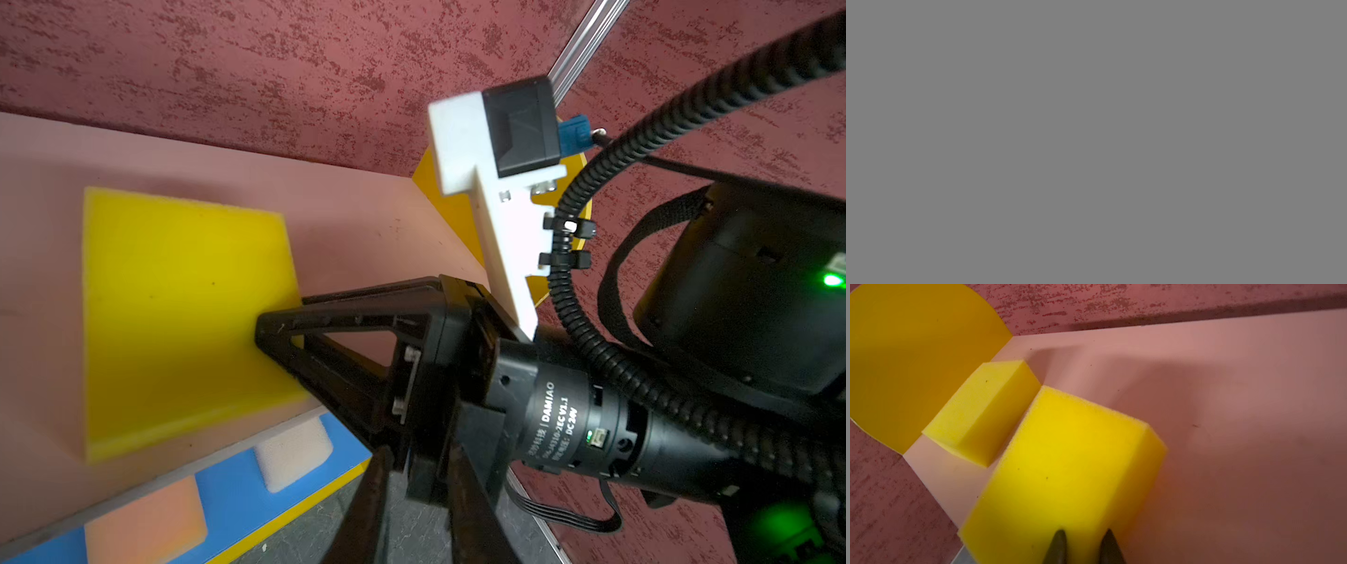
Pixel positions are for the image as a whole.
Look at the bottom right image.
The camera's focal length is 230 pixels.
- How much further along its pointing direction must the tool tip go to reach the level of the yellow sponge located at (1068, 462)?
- Still 1.9cm.
